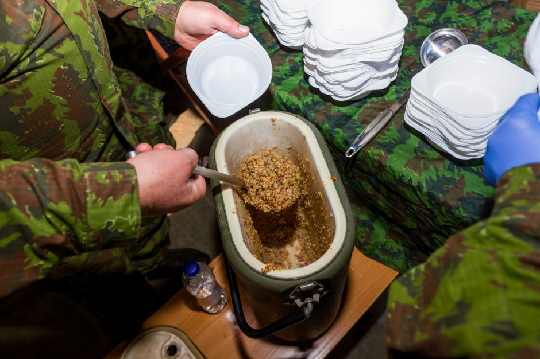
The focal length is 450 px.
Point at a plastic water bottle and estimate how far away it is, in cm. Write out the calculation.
Location: (204, 287)
Endpoints: (185, 261), (220, 311)
Span in the image = sqrt((220 - 185)^2 + (311 - 261)^2) = 61 px
Real span: about 11.1 cm
Depth = focal length * real span / span in the image = 450 * 11.1 / 61 = 81.9 cm
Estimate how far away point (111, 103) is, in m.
0.738
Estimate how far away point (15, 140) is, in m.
0.647
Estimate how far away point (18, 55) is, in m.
0.600
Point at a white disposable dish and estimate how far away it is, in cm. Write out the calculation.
Location: (473, 82)
Endpoints: (411, 81), (535, 84)
Span in the image = sqrt((535 - 411)^2 + (84 - 81)^2) = 124 px
Real span: about 18.5 cm
Depth = focal length * real span / span in the image = 450 * 18.5 / 124 = 67.1 cm
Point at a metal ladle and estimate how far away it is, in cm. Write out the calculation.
Location: (427, 57)
Endpoints: (348, 157), (454, 28)
Span in the image = sqrt((454 - 348)^2 + (157 - 28)^2) = 167 px
Real span: about 28.4 cm
Depth = focal length * real span / span in the image = 450 * 28.4 / 167 = 76.5 cm
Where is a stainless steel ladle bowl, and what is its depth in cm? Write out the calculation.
Location: (440, 44)
Endpoints: (420, 56), (462, 32)
Span in the image = sqrt((462 - 420)^2 + (56 - 32)^2) = 48 px
Real span: about 8.3 cm
Depth = focal length * real span / span in the image = 450 * 8.3 / 48 = 77.8 cm
